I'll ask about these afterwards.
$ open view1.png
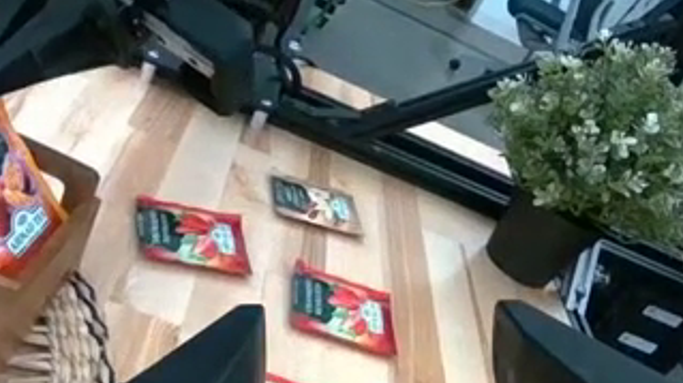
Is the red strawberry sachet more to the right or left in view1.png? left
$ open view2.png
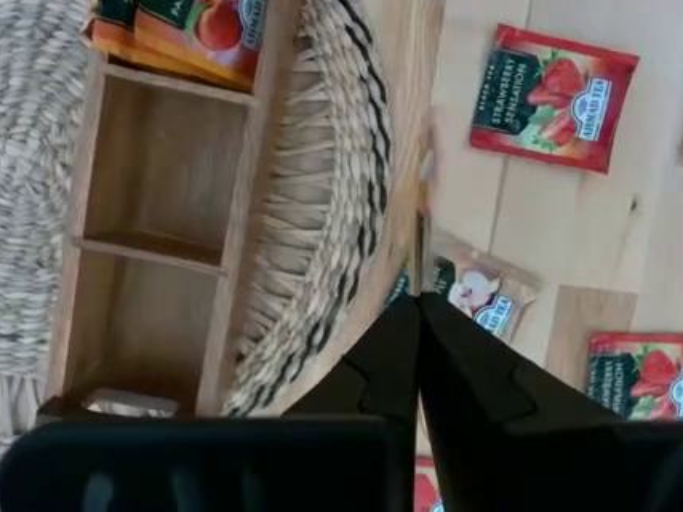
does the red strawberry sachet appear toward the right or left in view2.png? right
